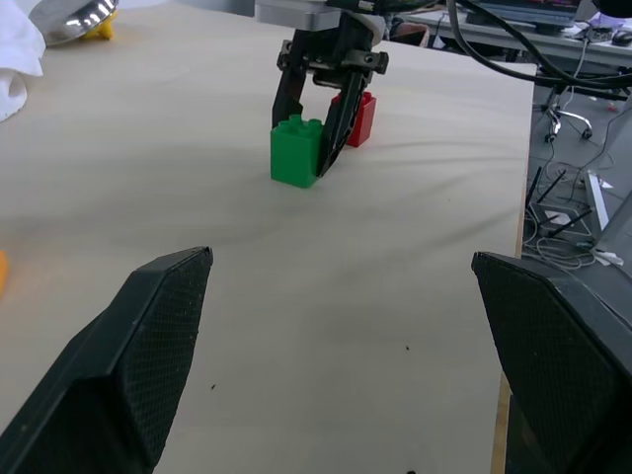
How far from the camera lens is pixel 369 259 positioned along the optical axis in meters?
0.223

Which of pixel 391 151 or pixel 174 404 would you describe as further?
pixel 391 151

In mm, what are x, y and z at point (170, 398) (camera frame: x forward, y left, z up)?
(72, 27, -30)

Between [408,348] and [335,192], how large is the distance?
5.45 inches

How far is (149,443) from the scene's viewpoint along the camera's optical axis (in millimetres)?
65

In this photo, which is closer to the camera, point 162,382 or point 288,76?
point 162,382

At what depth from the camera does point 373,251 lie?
9.02 inches

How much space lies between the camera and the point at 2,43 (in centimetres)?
37.1

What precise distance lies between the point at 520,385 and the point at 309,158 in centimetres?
21.5

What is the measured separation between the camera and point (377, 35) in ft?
0.917

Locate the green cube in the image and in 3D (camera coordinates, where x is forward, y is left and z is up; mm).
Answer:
(297, 150), at (269, 13, 61)

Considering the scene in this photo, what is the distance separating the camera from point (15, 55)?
0.372 meters

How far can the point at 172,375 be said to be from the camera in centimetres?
7.3

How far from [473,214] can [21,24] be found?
48.1cm

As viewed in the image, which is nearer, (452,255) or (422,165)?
(452,255)

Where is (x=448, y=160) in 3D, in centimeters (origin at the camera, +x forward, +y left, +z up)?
(34.0, -11.6, 6.9)

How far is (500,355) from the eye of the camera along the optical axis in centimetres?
8.9

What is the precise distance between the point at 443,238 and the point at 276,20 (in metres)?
0.172
